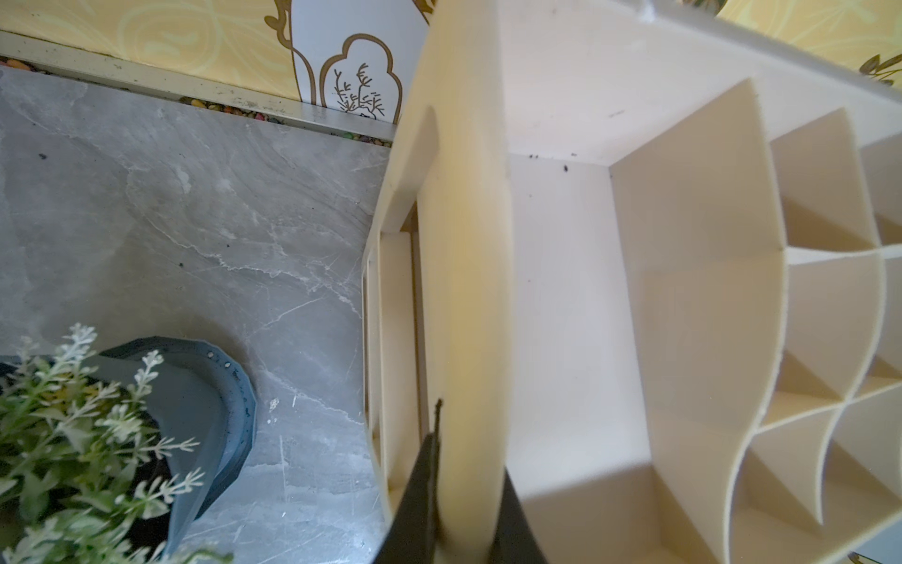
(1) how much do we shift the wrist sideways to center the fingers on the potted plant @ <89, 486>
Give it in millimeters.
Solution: Just about 141 millimeters to the left.
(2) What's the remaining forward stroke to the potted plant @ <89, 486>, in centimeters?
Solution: Roughly 1.2 centimeters ahead of the tips.
